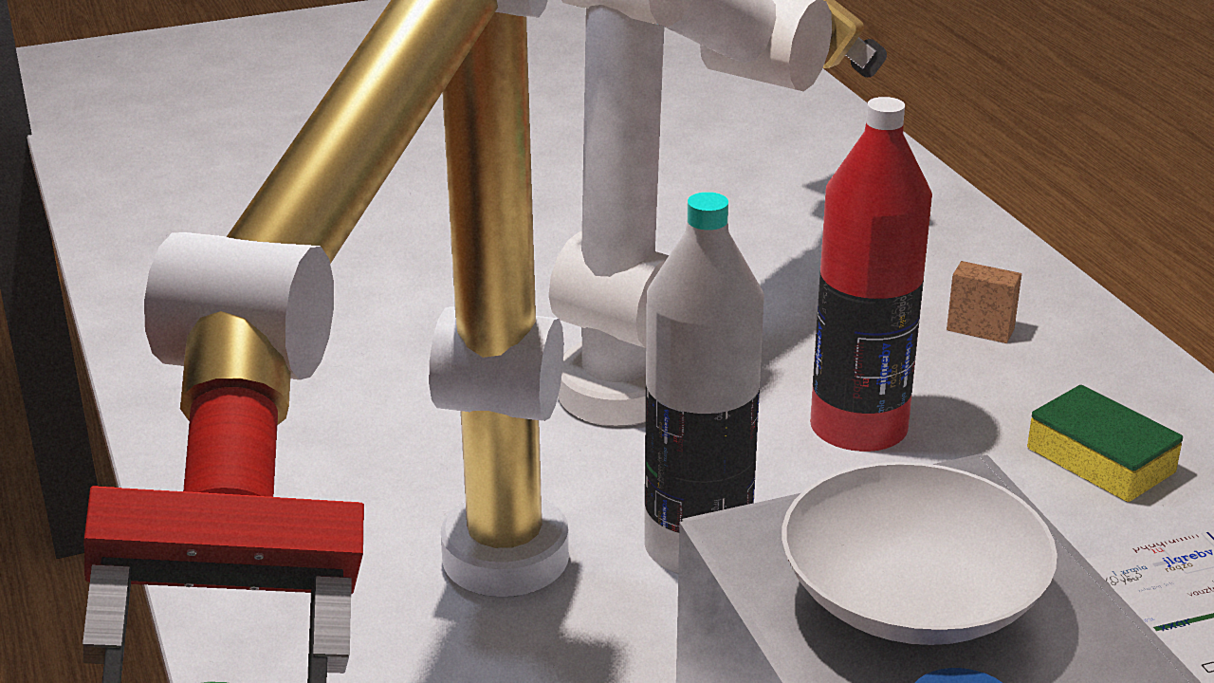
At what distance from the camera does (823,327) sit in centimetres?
152.4

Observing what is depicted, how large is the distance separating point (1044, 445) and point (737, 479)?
12.89 inches

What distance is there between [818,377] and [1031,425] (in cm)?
19.0

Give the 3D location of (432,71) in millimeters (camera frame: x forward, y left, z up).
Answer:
(1094, 107, 167)

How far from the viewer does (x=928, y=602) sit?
44.52 inches

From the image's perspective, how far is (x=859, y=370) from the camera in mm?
1516

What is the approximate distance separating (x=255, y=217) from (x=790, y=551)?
390 millimetres

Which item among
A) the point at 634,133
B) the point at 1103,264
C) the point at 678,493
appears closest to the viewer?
the point at 678,493

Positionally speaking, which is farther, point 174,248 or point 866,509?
point 866,509

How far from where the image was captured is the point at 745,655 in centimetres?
112.8

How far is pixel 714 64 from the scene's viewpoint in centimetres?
160.7

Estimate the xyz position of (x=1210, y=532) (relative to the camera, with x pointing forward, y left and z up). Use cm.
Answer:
(145.7, -49.6, -15.7)

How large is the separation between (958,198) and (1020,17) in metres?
2.362

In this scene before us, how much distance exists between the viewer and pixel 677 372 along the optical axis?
51.90 inches

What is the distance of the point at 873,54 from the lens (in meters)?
1.759

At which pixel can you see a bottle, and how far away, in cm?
(700,378), 131.5 cm

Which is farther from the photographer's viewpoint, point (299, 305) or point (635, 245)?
point (635, 245)

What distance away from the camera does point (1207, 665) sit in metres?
1.319
